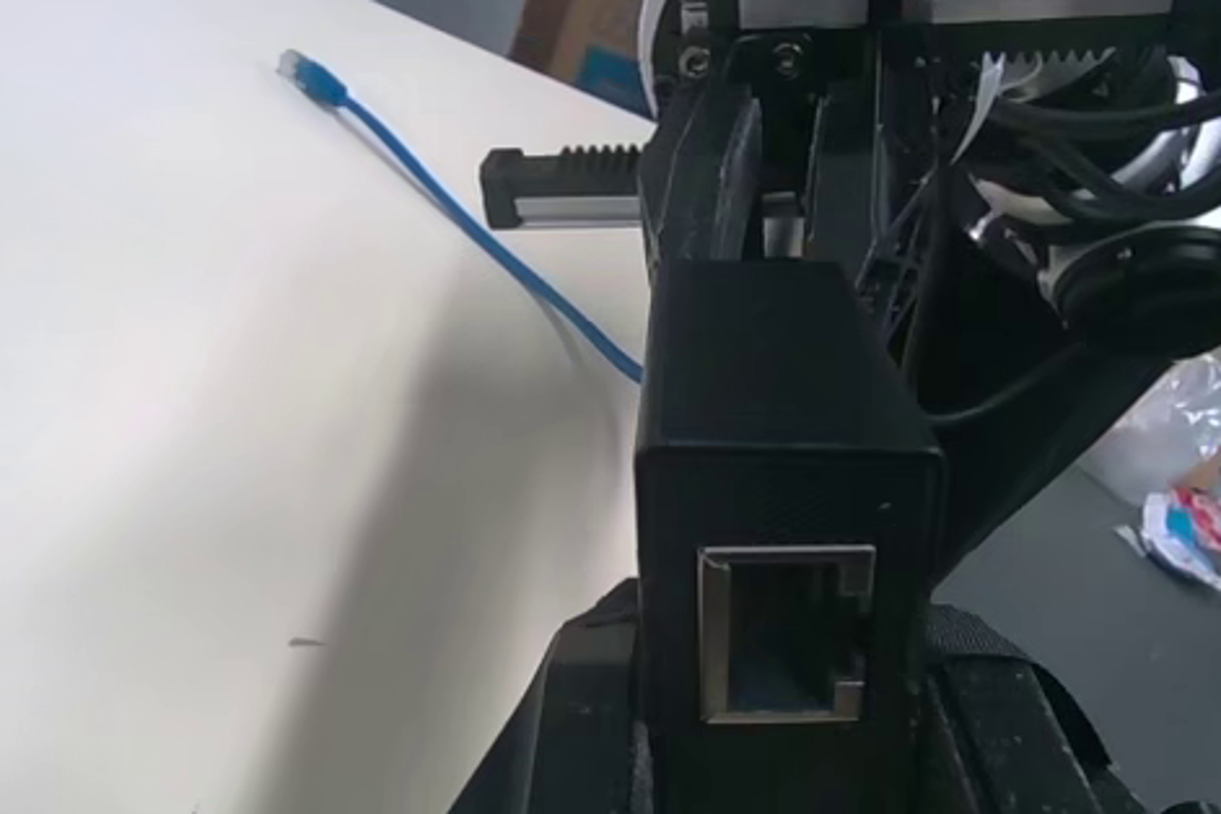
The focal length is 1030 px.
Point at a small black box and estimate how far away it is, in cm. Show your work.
Pixel: (781, 607)
Opposite edges: (644, 650), (916, 650)
Size in the image = 916 - 644 = 272 px
Real size ≈ 1.9 cm
Distance from the camera = focal length · real size / size in the image = 1030 · 1.9 / 272 = 7.2 cm
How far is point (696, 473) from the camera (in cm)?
6.8
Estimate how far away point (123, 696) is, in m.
0.18
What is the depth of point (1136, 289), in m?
0.28
